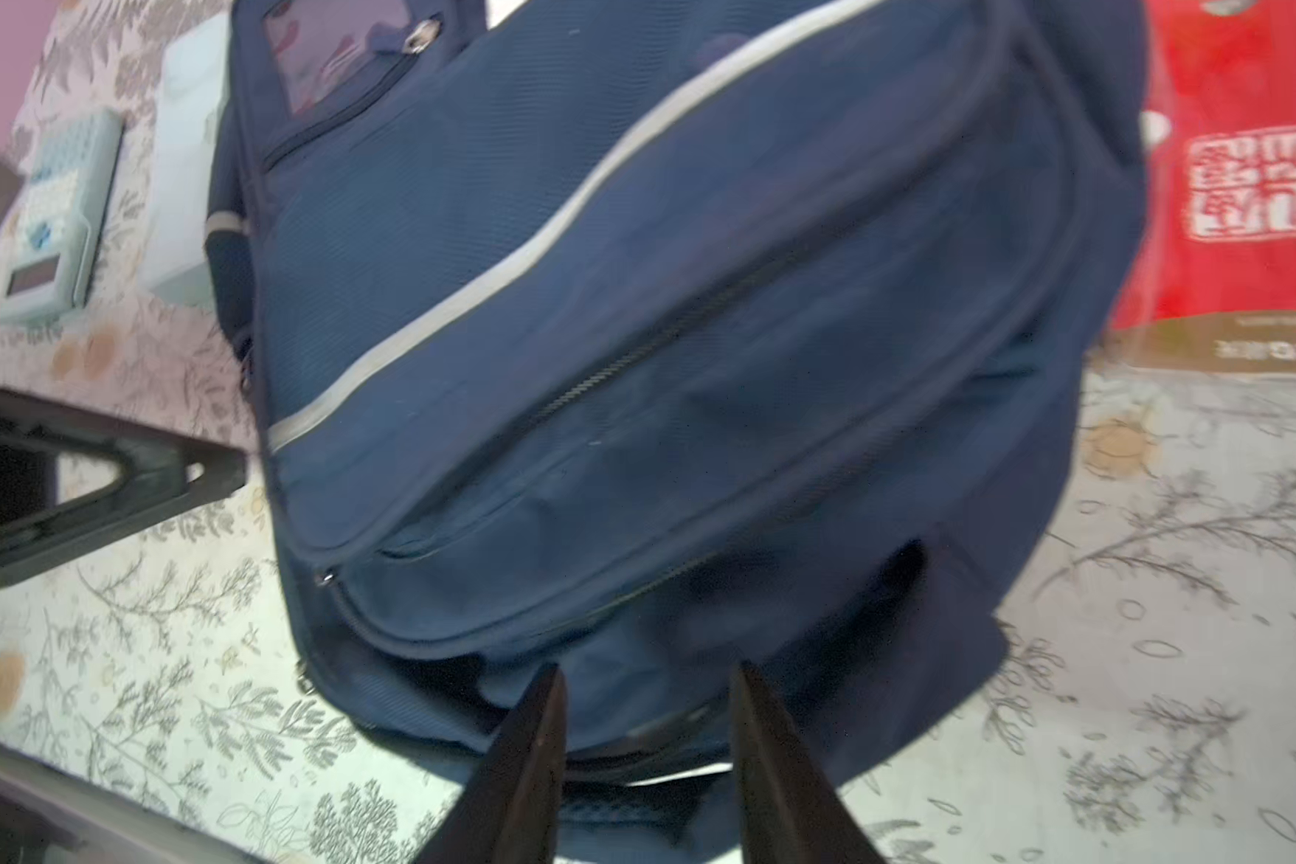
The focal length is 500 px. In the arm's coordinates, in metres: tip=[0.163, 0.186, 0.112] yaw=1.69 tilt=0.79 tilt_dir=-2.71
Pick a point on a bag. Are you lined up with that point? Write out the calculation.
Bag: pixel (687, 260)
Spot straight below the gripper: (721, 625)
Error right in the picture ~ 0.012 m (measured parallel to the ground, though from here the point appears left of the landing spot)
Error up in the picture ~ 0.079 m
Picture right, in the arm's axes = (cos(yaw), sin(yaw)) = (cos(1.69), sin(1.69)) = (-0.119, 0.993)
Picture up, in the arm's axes = (-sin(yaw), cos(yaw)) = (-0.993, -0.119)
Move = error right * picture right + error up * picture up = 0.012 * (-0.119, 0.993) + 0.079 * (-0.993, -0.119) = (-0.080, 0.003) m
New position = tip + move = (0.163, 0.186) + (-0.080, 0.003) = (0.083, 0.189) m
Length of the move = sqrt((-0.080)**2 + 0.003**2) = 0.080 m
Lined up (within 0.02 m)? 0.080 >= 0.02, so no
